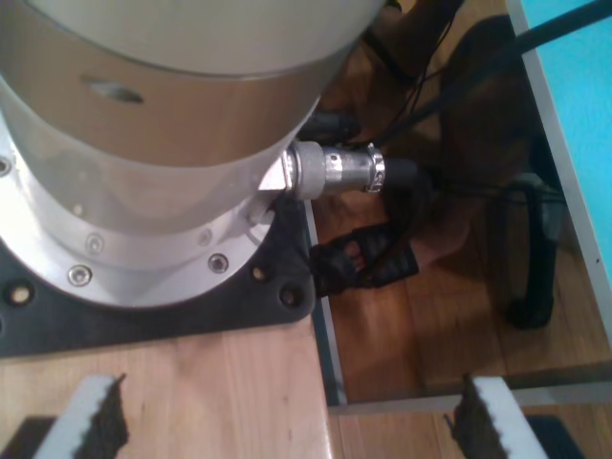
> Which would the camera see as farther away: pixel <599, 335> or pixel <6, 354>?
It would be pixel <599, 335>.
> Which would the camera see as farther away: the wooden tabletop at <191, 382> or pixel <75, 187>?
It would be the wooden tabletop at <191, 382>.
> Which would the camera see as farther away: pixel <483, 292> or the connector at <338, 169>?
It would be pixel <483, 292>.
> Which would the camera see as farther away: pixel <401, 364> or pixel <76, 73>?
It would be pixel <401, 364>.
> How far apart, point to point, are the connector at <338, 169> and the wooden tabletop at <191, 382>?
114 mm or so.
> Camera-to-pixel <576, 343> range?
Somewhere near 1273 mm.
